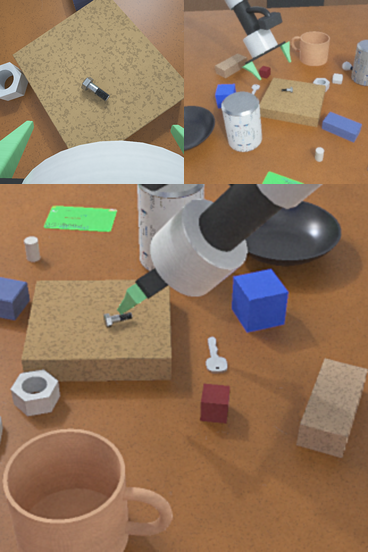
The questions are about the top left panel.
The estimated depth of the box at (111, 68) from the camera is 17.5 centimetres.
The nut at (0, 79) and the spot at (45, 109) are 8.2 centimetres apart.
Along the camera's viewing axis, the bolt at (94, 88) is 16.2 centimetres out.
Looking through the camera, the nut at (0, 79) is about 20.9 centimetres away.
Measured point to point, the box at (111, 68) and the bolt at (94, 88) are 3.1 centimetres apart.
